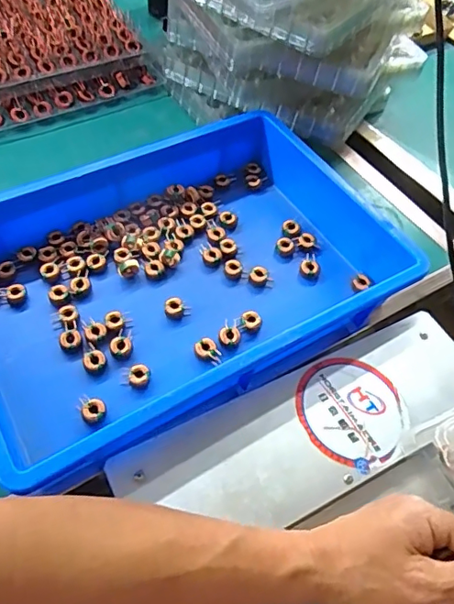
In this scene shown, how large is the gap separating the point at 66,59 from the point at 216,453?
22.97 inches

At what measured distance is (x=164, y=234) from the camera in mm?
580

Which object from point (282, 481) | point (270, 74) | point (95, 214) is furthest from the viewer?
point (270, 74)

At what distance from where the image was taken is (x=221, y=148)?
2.050 feet

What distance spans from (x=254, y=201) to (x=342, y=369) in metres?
0.254

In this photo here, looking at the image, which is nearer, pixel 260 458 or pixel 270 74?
pixel 260 458

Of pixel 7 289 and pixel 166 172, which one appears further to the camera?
pixel 166 172

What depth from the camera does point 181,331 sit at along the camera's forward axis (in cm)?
52.9

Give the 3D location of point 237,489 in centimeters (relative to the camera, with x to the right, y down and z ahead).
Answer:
(0.7, 14.8, 42.0)

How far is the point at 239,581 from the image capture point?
0.346 metres

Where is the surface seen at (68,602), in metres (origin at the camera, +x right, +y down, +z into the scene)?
(-0.096, 0.180, 0.315)

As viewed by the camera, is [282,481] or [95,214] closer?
[282,481]

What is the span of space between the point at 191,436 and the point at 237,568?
11.7cm

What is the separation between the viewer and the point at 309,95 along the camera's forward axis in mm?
671

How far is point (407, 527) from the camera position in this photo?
35.5 centimetres

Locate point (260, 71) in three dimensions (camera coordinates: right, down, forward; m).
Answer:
(0.043, -0.301, 0.649)

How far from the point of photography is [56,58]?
2.255ft

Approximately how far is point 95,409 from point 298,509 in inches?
7.47

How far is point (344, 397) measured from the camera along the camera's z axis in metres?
0.474

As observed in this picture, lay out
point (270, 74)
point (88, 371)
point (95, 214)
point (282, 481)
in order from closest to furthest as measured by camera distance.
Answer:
point (282, 481), point (88, 371), point (95, 214), point (270, 74)

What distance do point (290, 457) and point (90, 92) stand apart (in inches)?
22.72

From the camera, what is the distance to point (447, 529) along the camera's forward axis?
0.361 metres

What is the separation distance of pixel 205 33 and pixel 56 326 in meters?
0.441
